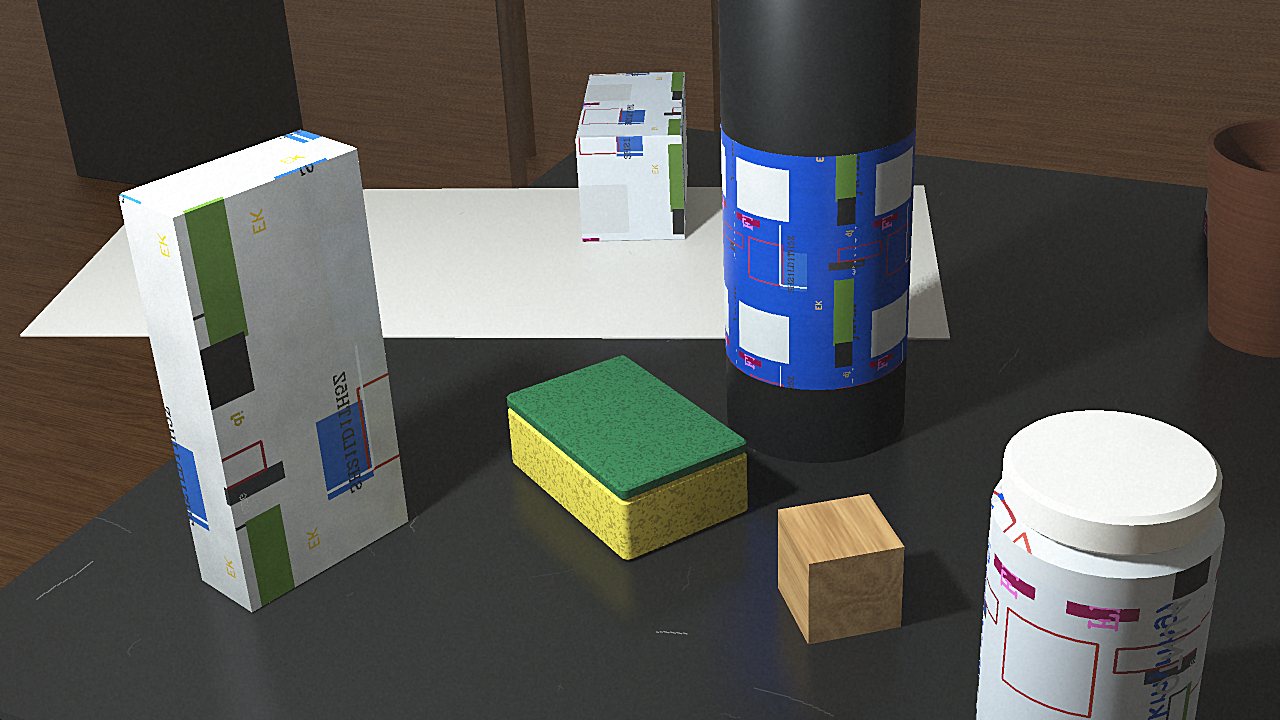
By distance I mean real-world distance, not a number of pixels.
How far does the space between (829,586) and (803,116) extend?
199 mm

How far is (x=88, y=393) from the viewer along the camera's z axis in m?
2.324

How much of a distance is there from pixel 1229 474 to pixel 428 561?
368 millimetres

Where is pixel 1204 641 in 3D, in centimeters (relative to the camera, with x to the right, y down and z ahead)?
(18.8, 9.4, 52.4)

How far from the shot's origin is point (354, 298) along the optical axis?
0.657 m

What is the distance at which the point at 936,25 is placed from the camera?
147.39 inches

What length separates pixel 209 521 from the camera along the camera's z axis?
0.659 metres

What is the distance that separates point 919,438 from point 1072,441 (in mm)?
239

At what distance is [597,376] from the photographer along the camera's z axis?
29.74 inches

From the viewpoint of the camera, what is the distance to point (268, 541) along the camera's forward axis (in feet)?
2.167

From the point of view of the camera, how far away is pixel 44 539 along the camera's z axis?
1.990 meters

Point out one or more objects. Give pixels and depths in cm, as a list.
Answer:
- sponge [628, 455]: 69.1 cm
- box [270, 360]: 63.3 cm

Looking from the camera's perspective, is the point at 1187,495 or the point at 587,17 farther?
the point at 587,17

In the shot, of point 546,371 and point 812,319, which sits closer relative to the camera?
point 812,319

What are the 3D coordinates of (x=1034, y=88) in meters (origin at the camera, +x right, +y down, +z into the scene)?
(0.831, -0.572, 3.319)

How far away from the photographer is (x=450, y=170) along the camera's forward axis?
305.3cm

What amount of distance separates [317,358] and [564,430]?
4.76 inches

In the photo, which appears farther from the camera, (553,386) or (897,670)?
(553,386)
